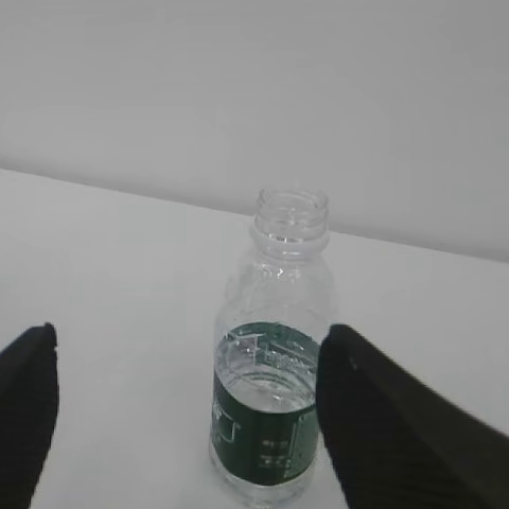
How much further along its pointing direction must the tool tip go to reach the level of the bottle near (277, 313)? 9.7 cm
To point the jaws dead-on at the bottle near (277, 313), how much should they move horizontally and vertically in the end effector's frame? right 4.4 cm; down 5.5 cm
